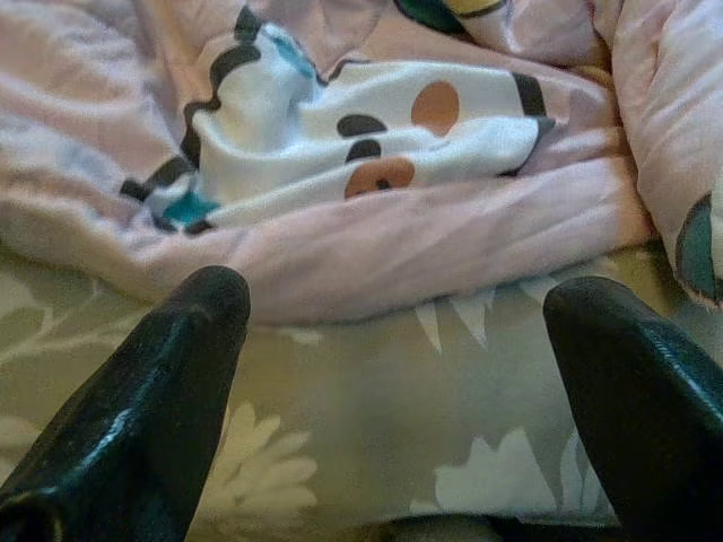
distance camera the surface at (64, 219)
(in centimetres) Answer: 16.1
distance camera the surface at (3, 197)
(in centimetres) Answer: 15.7
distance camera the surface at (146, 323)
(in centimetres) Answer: 7.3
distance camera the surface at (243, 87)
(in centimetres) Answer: 21.5
